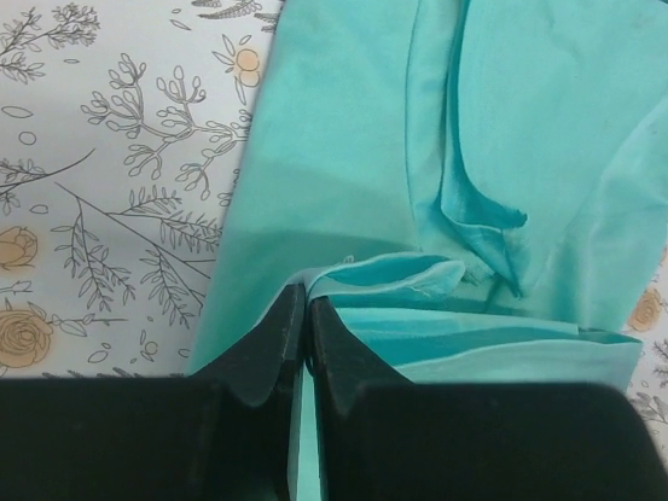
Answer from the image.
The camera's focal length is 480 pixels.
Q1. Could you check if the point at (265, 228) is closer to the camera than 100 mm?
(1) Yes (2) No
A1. 2

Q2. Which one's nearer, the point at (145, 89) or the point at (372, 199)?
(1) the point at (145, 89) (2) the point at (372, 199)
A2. 1

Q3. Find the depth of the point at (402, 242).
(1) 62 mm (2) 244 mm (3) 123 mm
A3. 2

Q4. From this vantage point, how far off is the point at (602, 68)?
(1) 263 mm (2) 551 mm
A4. 1

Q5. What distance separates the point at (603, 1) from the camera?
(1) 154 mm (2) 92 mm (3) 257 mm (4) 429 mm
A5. 3

